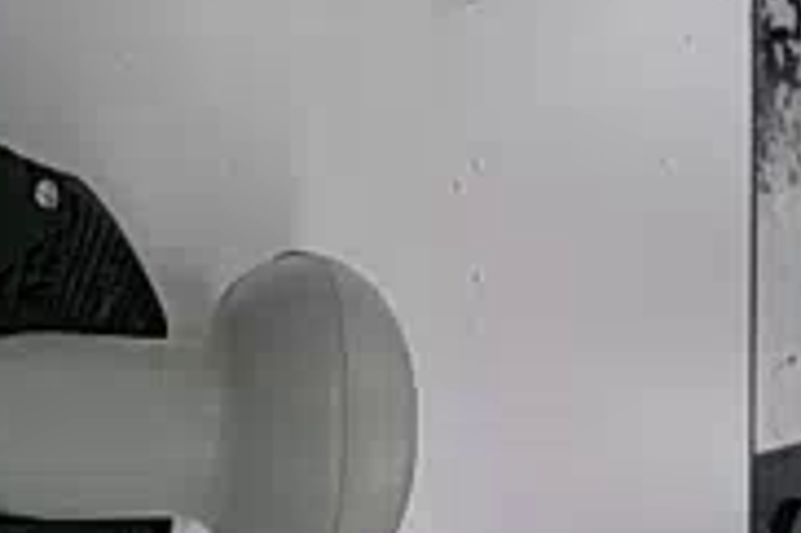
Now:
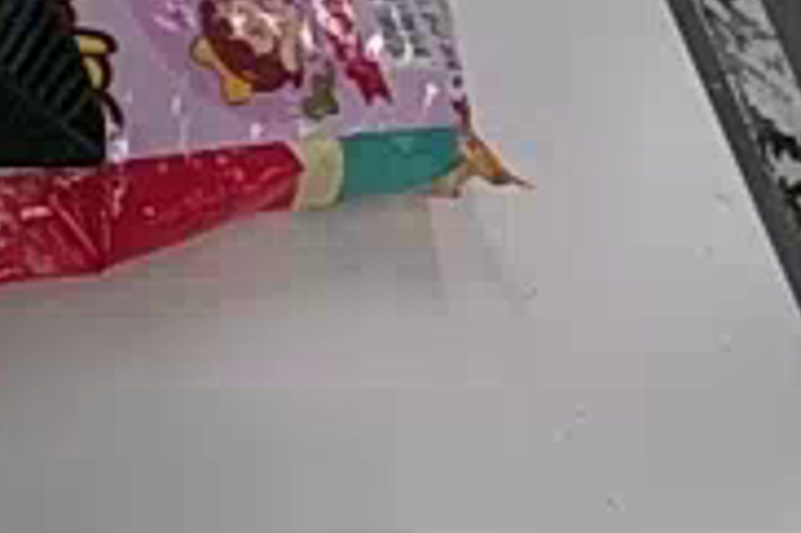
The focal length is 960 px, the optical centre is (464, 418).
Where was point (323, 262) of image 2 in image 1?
out of view
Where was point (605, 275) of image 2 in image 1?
[565, 16]
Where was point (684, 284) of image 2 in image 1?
[646, 64]
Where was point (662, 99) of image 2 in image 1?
out of view
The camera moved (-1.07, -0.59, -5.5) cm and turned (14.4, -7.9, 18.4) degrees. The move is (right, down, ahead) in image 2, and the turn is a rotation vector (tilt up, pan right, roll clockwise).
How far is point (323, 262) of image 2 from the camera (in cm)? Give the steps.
Same point in image 1: out of view, so can't triangulate
Depth: about 32.4 cm
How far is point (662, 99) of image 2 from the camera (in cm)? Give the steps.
Same point in image 1: out of view, so can't triangulate
Depth: about 51.7 cm
